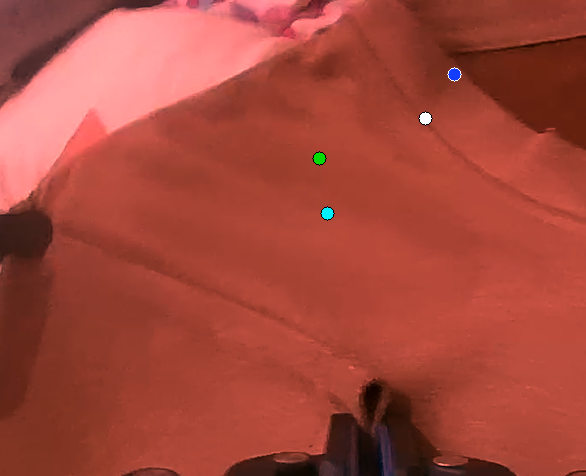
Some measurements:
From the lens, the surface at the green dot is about 0.214 m away.
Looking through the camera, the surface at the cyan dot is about 0.201 m away.
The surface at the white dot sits 0.195 m from the camera.
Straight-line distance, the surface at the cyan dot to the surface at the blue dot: 0.060 m.
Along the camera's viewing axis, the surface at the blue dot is 0.197 m out.
